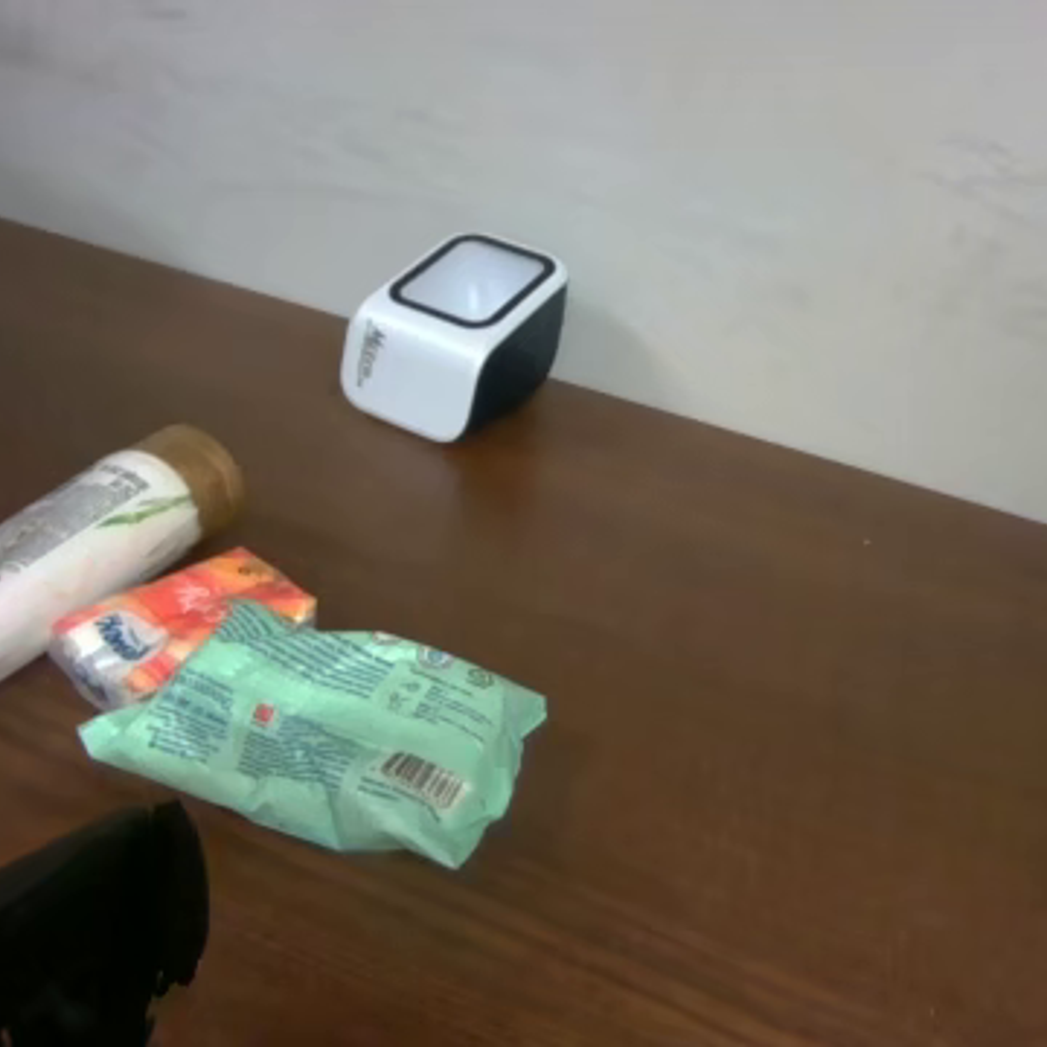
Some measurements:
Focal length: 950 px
- If the robot was trying to centre the pale green packet at (338, 731), did its aim overshoot to the right?
- Yes
- Of the two sideways gaps around the pale green packet at (338, 731), is the gap to the left border the smaller one?
- Yes
